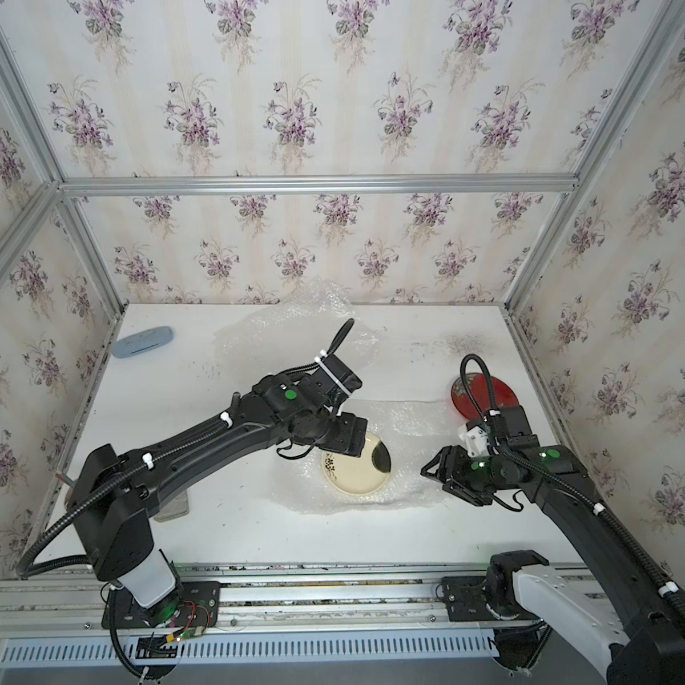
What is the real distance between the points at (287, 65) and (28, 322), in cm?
74.6
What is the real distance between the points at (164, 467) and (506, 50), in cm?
94.5
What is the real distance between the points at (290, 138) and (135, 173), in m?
0.366
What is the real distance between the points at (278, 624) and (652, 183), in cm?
107.6
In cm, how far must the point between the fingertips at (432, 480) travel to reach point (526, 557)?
19.2
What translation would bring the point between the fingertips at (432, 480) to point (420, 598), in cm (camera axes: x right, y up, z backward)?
-3.7, -20.1, 4.6
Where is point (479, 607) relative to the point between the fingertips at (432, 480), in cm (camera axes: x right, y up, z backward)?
6.1, -20.2, 6.9
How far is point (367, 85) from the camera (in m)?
0.840
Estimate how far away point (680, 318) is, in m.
0.766
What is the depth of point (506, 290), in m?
1.244
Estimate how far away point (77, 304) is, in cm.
106.7
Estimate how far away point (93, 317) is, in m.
1.136
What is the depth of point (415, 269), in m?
1.185
